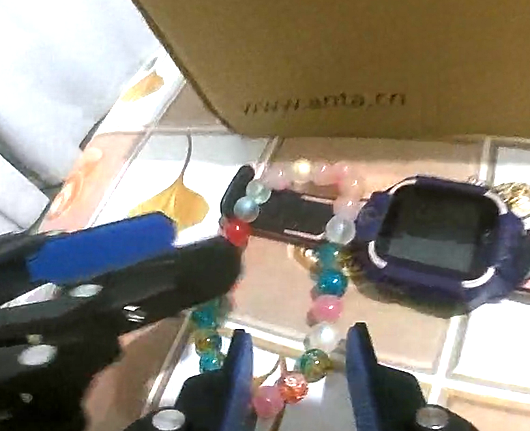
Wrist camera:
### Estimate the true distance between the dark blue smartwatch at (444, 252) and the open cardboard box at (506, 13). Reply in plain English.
It comes to 0.078 meters.

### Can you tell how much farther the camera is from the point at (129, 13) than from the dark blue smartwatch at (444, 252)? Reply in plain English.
That's about 1.243 meters.

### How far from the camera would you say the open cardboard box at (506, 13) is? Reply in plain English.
Approximately 0.102 meters.

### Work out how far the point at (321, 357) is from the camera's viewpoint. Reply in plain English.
Looks like 0.124 meters.

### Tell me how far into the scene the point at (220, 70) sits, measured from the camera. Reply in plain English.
It's about 0.173 meters away.

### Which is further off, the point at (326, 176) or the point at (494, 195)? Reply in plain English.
The point at (326, 176) is the farther one.

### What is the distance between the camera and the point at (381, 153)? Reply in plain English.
It's about 0.170 meters away.

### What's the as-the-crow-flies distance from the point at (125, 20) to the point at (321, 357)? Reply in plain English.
Approximately 1.539 meters.

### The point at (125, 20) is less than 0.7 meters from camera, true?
no

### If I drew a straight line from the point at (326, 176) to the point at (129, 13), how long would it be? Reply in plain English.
1.502 meters

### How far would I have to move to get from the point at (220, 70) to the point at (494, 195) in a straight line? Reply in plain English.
It's about 0.121 meters.

